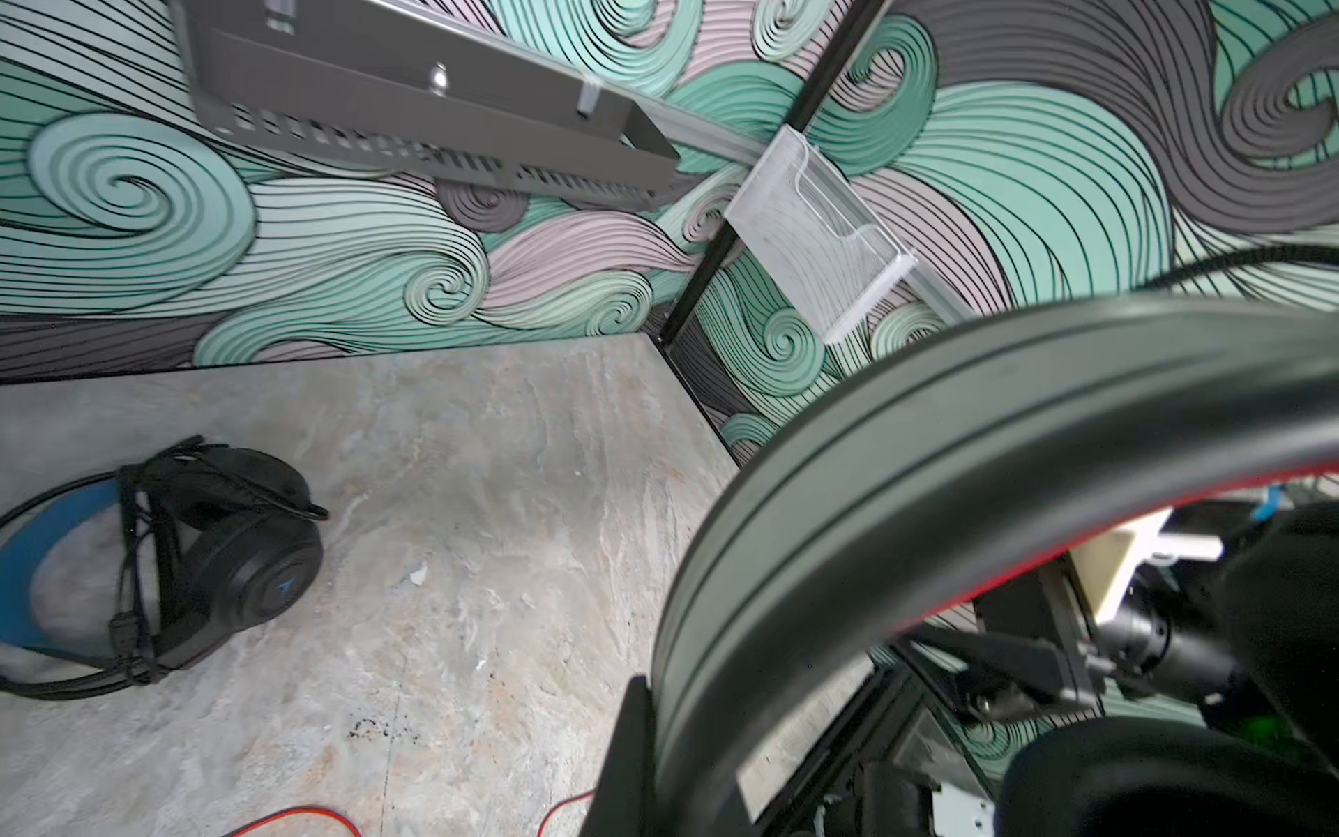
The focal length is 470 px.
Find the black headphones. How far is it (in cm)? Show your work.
Position in the image: (239, 495)
Edges: (116, 471), (188, 666)
Size in the image = √((188 - 116)² + (666 - 471)²) = 208 px
Physical size ≈ 16.7 cm
Depth = focal length × physical size / size in the image = 470 × 16.7 / 208 = 37.7 cm
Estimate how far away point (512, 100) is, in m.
0.490
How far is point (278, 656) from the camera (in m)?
0.426
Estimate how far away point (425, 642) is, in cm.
48.5
